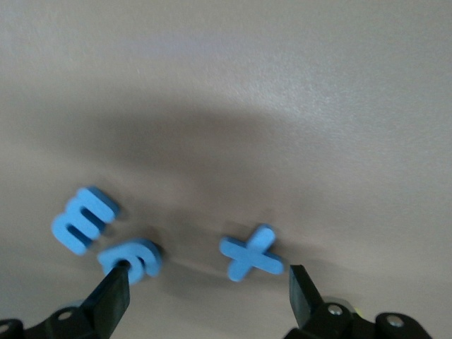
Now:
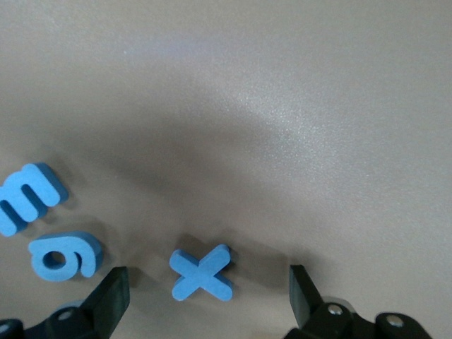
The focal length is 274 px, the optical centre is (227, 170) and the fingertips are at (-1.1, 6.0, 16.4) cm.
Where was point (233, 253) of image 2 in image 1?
[275, 229]
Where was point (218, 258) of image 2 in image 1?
[263, 237]
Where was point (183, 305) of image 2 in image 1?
[240, 284]
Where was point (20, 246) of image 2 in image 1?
[91, 260]
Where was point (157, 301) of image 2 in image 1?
[216, 284]
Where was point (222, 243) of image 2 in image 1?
[264, 222]
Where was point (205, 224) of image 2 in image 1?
[244, 208]
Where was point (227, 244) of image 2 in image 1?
[269, 223]
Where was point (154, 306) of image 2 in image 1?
[214, 289]
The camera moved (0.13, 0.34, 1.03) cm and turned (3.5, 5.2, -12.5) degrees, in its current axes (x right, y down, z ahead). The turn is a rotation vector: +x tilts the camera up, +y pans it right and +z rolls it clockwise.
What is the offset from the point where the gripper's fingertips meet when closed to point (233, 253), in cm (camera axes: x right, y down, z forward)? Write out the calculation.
Match in image 1: (275, 229)
Lens distortion: small
With the camera's turn undone = (275, 229) rotated by (-3.5, -5.2, 12.5) degrees = (235, 252)
Disparity in x = 235 - 233 = 2 px, too small to triangulate
Depth ≈ 14.7 cm
Right of the camera = (x - centre x) × depth / focal length = (233 - 227) × 14.7 / 274 = 0.3 cm
Down from the camera = (y - centre y) × depth / focal length = (253 - 170) × 14.7 / 274 = 4.5 cm
From the fingertips = (right, down, depth) - fingertips = (0.3, 4.5, 14.7) - (-1.1, 6.0, 16.4) = (1.4, -1.5, -1.7) cm
Between the fingers? maybe
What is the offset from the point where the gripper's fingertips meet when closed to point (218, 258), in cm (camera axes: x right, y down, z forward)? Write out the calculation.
Match in image 1: (263, 237)
Lens distortion: small
With the camera's turn undone = (263, 237) rotated by (-3.5, -5.2, 12.5) degrees = (221, 258)
Disparity in x = 221 - 218 = 3 px, too small to triangulate
Depth ≈ 13.8 cm
Right of the camera = (x - centre x) × depth / focal length = (218 - 227) × 13.8 / 274 = -0.5 cm
Down from the camera = (y - centre y) × depth / focal length = (258 - 170) × 13.8 / 274 = 4.4 cm
From the fingertips = (right, down, depth) - fingertips = (-0.5, 4.4, 13.8) - (-1.1, 6.0, 16.4) = (0.6, -1.6, -2.6) cm
Between the fingers? no
